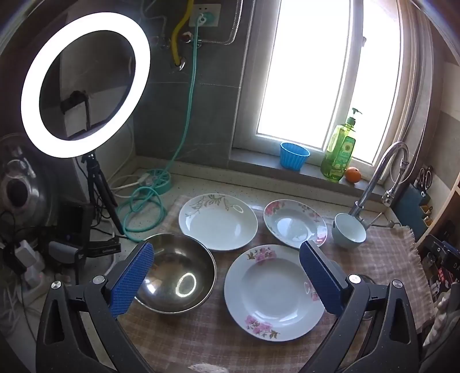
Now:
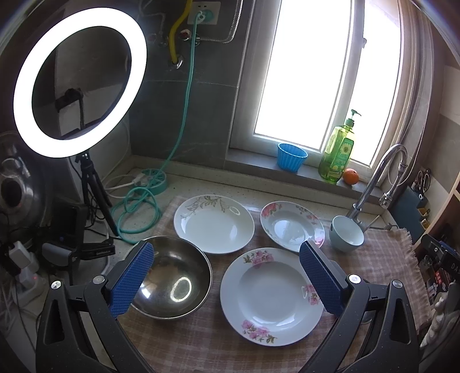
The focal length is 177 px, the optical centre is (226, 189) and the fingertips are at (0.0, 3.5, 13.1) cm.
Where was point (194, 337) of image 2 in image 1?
[198, 332]
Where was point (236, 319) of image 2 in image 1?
[240, 315]
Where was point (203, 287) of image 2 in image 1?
[207, 283]
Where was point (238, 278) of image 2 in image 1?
[242, 274]
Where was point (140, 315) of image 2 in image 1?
[145, 311]
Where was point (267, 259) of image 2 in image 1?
[270, 255]
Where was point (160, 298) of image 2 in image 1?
[165, 294]
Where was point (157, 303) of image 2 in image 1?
[162, 299]
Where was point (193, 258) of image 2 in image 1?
[197, 254]
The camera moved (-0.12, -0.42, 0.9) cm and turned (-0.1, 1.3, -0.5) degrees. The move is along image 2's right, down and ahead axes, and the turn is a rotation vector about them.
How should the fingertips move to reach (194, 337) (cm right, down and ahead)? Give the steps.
Same point in image 1: (198, 332)
Lens distortion: too large to triangulate
Estimated depth ≈ 20.8 cm
Right of the camera ≈ -5.1 cm
Down from the camera ≈ 23.9 cm
Offset = (right, down, depth) - fingertips = (-5.1, 23.9, 20.8) - (0.0, 3.5, 13.1) = (-5.1, 20.4, 7.7) cm
Would closing now pinch that exact spot? no
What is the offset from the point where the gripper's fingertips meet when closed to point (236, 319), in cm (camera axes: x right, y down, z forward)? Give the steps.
Same point in image 1: (240, 315)
Lens distortion: too large to triangulate
Estimated depth ≈ 22.4 cm
Right of the camera ≈ 1.6 cm
Down from the camera ≈ 20.4 cm
Offset = (right, down, depth) - fingertips = (1.6, 20.4, 22.4) - (0.0, 3.5, 13.1) = (1.6, 16.9, 9.3) cm
Would closing now pinch that exact spot? no
